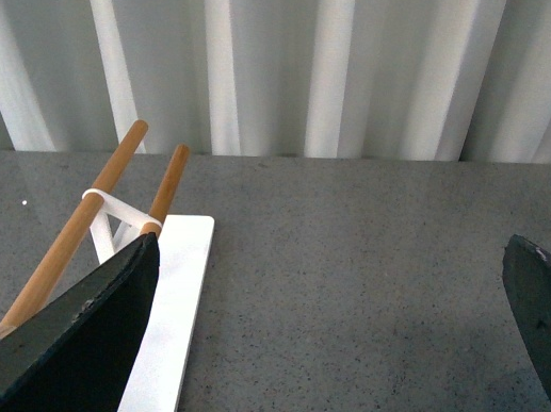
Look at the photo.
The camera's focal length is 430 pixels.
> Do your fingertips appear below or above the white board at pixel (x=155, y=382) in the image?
above
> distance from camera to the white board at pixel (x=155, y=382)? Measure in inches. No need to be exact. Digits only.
13
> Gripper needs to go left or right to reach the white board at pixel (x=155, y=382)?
left
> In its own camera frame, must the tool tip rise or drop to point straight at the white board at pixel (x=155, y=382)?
down
